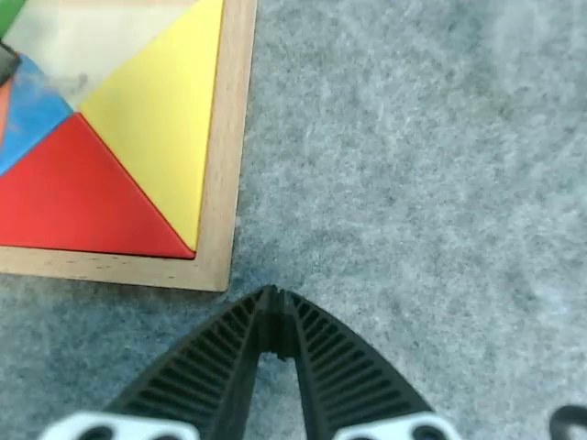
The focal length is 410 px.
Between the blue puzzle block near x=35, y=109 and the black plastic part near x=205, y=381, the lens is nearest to the black plastic part.
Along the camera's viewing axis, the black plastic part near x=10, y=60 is 0.151 m out.
